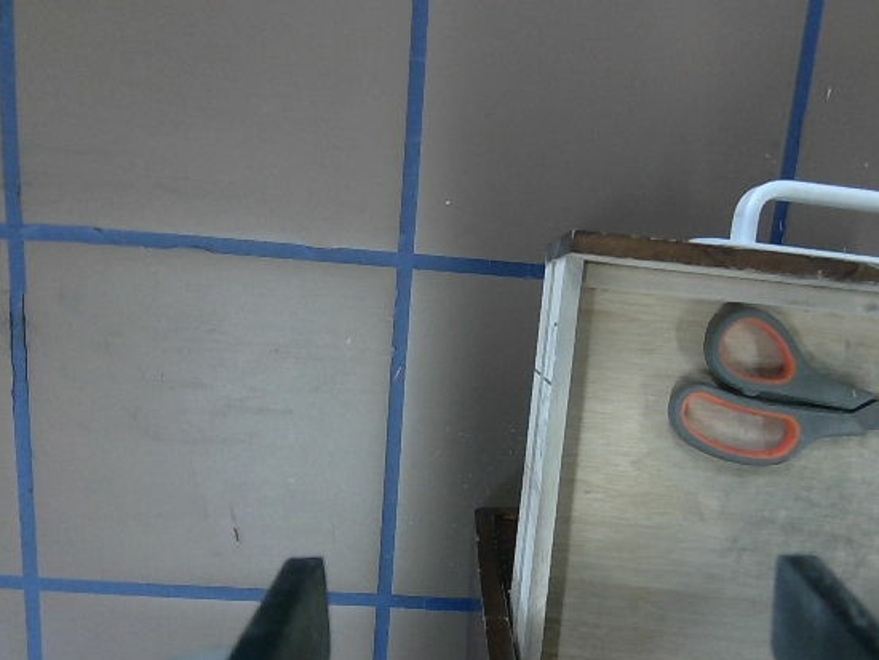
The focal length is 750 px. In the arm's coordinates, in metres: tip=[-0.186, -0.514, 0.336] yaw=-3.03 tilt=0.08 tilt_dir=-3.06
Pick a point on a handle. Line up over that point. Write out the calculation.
Handle: pixel (827, 195)
Spot straight below the gripper: (486, 335)
Offset right in the image ≈ 0.149 m
Offset up in the image ≈ 0.080 m
Image right, in the arm's axes = (cos(yaw), sin(yaw)) = (cos(-3.03), sin(-3.03)) = (-0.994, -0.111)
Image up, in the arm's axes = (-sin(yaw), cos(yaw)) = (0.111, -0.994)
Move = offset right × image right + offset up × image up = 0.149 × (-0.994, -0.111) + 0.080 × (0.111, -0.994) = (-0.139, -0.096) m
Goal = tip + move = (-0.186, -0.514) + (-0.139, -0.096) = (-0.325, -0.610) m
Distance to move = √((-0.139)² + (-0.096)²) = 0.169 m
Lined up before moving (within 0.02 m)? 0.169 ≥ 0.02, so no
